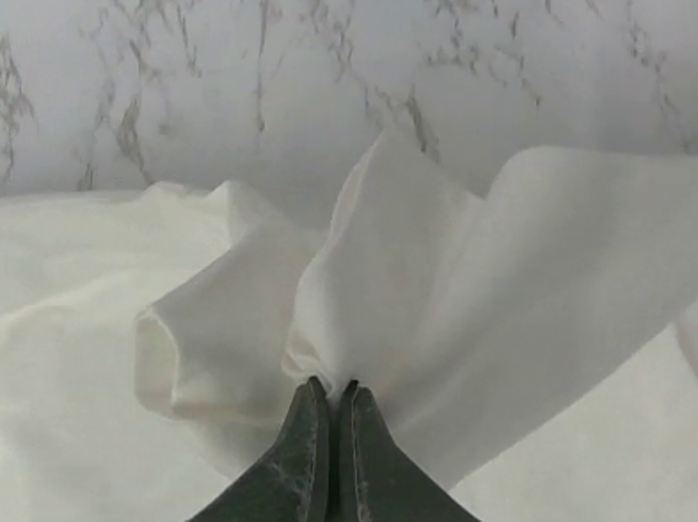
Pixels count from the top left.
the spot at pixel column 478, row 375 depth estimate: 19 cm.
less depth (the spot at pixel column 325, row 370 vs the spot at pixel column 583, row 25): The spot at pixel column 325, row 370.
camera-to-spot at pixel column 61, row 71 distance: 37 cm.
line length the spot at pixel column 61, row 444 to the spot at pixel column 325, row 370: 27 cm.
